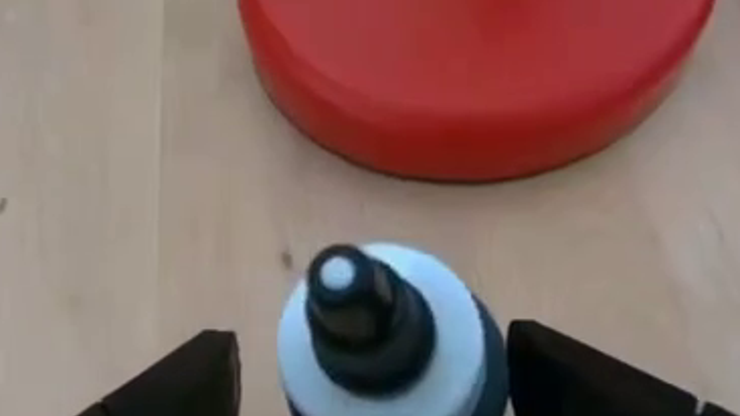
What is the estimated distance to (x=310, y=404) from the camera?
0.099 m

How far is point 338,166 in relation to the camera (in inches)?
7.88

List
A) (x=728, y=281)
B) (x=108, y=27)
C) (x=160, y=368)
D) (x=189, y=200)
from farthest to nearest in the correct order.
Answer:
(x=108, y=27), (x=189, y=200), (x=728, y=281), (x=160, y=368)

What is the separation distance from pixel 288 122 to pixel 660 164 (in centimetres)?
10.9

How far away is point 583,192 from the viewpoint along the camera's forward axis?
0.623ft

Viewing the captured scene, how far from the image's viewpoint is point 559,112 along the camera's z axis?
179 millimetres

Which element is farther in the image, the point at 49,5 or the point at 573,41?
the point at 49,5

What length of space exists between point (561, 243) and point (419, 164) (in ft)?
0.145

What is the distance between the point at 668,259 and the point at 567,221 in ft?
0.089

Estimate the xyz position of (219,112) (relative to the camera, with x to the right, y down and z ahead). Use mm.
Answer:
(-50, -31, 213)

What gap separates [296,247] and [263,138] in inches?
1.56

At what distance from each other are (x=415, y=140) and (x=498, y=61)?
30 millimetres

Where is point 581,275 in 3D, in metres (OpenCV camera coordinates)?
(0.056, 0.018, 0.180)

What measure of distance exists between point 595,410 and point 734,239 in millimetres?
121

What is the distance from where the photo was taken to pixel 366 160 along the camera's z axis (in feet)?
0.634

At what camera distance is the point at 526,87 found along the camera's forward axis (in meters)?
0.179

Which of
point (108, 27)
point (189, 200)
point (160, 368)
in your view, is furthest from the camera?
point (108, 27)

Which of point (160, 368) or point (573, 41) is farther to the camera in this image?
point (573, 41)

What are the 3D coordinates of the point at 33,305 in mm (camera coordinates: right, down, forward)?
(-103, 30, 189)

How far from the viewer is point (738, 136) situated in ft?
0.632

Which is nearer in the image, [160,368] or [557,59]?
[160,368]

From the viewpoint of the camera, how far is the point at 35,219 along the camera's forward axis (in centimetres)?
20.2

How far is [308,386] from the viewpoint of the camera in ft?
0.326
